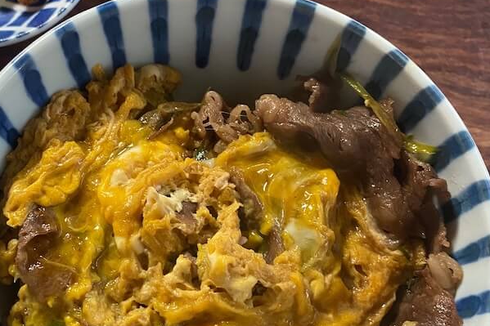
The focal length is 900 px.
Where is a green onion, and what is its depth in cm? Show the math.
Pixel: (390, 122)
Edge pixels: (341, 74), (431, 159)
Apparent span = √((431 - 341)² + (159 - 74)²) = 124 px
Physical span ≈ 3.6 cm
Distance = focal length × physical span / apparent span = 900 × 3.6 / 124 = 26.1 cm
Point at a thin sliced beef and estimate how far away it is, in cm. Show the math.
Pixel: (362, 159)
Edge pixels: (267, 94), (433, 215)
Apparent span = √((433 - 267)² + (215 - 94)²) = 205 px
Physical span ≈ 6.0 cm
Distance = focal length × physical span / apparent span = 900 × 6.0 / 205 = 26.3 cm
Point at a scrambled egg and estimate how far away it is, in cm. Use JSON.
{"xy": [196, 263], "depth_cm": 25.4}
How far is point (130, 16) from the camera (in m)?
0.260
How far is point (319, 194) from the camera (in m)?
0.259
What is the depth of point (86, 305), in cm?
25.0
